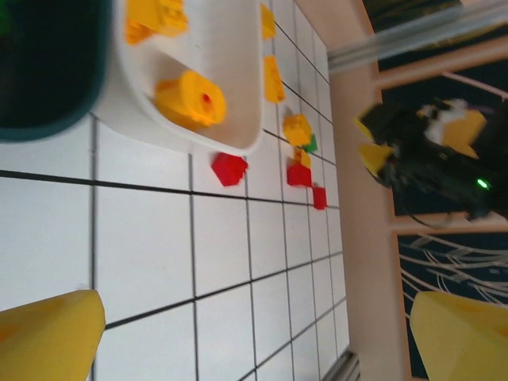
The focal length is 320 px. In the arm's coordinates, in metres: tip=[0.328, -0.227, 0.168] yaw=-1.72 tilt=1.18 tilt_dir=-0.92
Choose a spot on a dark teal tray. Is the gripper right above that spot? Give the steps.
Dark teal tray: pixel (53, 48)
Where the gripper would land: (10, 292)
Offset right in the picture ≈ -0.015 m, ignoring height (the point only appears right of the landing spot because of the viewpoint)
Offset up in the picture ≈ 0.134 m
Picture right, in the arm's axes = (cos(yaw), sin(yaw)) = (cos(-1.72), sin(-1.72)) = (-0.149, -0.989)
Picture up, in the arm's axes = (-sin(yaw), cos(yaw)) = (0.989, -0.149)
Move = offset right × picture right + offset up × picture up = -0.015 × (-0.149, -0.989) + 0.134 × (0.989, -0.149) = (0.135, -0.005) m
New position = tip + move = (0.328, -0.227) + (0.135, -0.005) = (0.463, -0.232) m
Length of the move = √(0.135² + (-0.005)²) = 0.135 m
Lined up (within 0.02 m)? 0.135 ≥ 0.02, so no
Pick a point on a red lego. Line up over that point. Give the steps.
Red lego: pixel (230, 168)
Where the gripper would land: (10, 292)
Offset right in the picture ≈ 0.172 m
Offset up in the picture ≈ 0.120 m
Picture right, in the arm's axes = (cos(yaw), sin(yaw)) = (cos(-1.72), sin(-1.72)) = (-0.149, -0.989)
Picture up, in the arm's axes = (-sin(yaw), cos(yaw)) = (0.989, -0.149)
Move = offset right × picture right + offset up × picture up = 0.172 × (-0.149, -0.989) + 0.120 × (0.989, -0.149) = (0.093, -0.188) m
New position = tip + move = (0.328, -0.227) + (0.093, -0.188) = (0.421, -0.415) m
Length of the move = √(0.093² + (-0.188)²) = 0.210 m
Lined up before the move (within 0.02 m)? 0.210 ≥ 0.02, so no
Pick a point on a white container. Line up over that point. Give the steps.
White container: pixel (219, 47)
Where the gripper would land: (10, 292)
Offset right in the picture ≈ 0.137 m
Offset up in the picture ≈ 0.244 m
Picture right, in the arm's axes = (cos(yaw), sin(yaw)) = (cos(-1.72), sin(-1.72)) = (-0.149, -0.989)
Picture up, in the arm's axes = (-sin(yaw), cos(yaw)) = (0.989, -0.149)
Move = offset right × picture right + offset up × picture up = 0.137 × (-0.149, -0.989) + 0.244 × (0.989, -0.149) = (0.221, -0.172) m
New position = tip + move = (0.328, -0.227) + (0.221, -0.172) = (0.549, -0.399) m
Length of the move = √(0.221² + (-0.172)²) = 0.280 m
Lined up before the move (within 0.02 m)? 0.280 ≥ 0.02, so no
